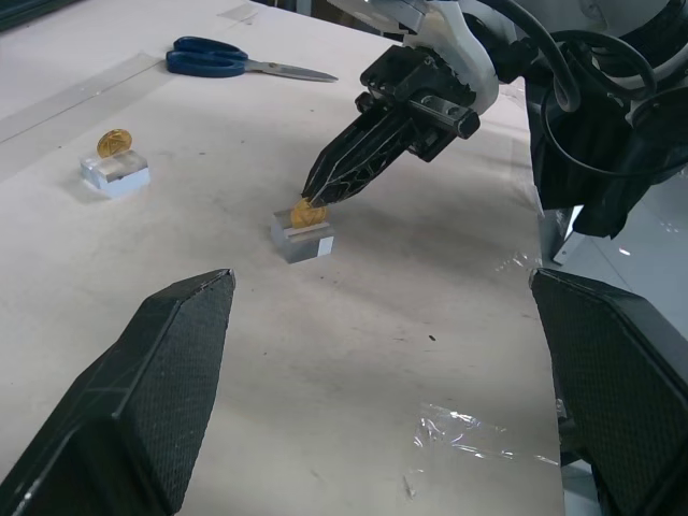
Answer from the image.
How far back from the lens is the surface at (483, 260)? Measure in cm. Answer: 28.9 cm
How far back from the lens is the surface at (102, 295)? Measure in cm. Answer: 21.6 cm
How far back from the lens is the surface at (80, 307)? Measure in cm. Answer: 20.8 cm
How far back from the lens is the surface at (73, 329)? Measure in cm. Answer: 19.9 cm
How far back from the lens is the surface at (161, 104)? Measure in cm. Answer: 36.3 cm
How far back from the lens is the surface at (129, 208)? Measure in cm. Answer: 26.4 cm
How far is the surface at (53, 23) from where the picture was taken? Measure in cm. Answer: 43.7 cm
